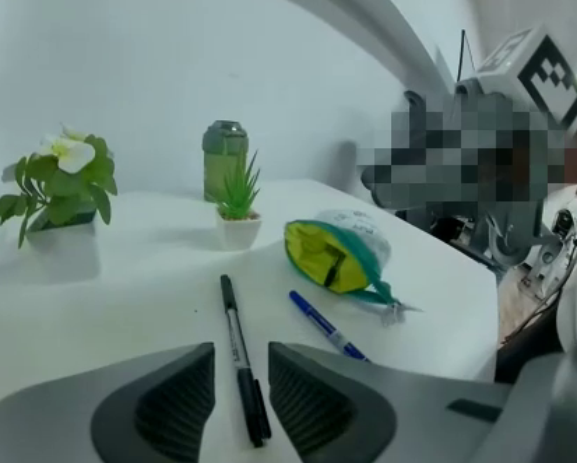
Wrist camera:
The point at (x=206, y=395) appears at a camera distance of 0.08m.
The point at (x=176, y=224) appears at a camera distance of 0.29m.
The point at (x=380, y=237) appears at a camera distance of 0.24m.
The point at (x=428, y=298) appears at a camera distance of 0.26m.
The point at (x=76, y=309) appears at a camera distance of 0.12m.
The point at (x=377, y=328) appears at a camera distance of 0.20m.
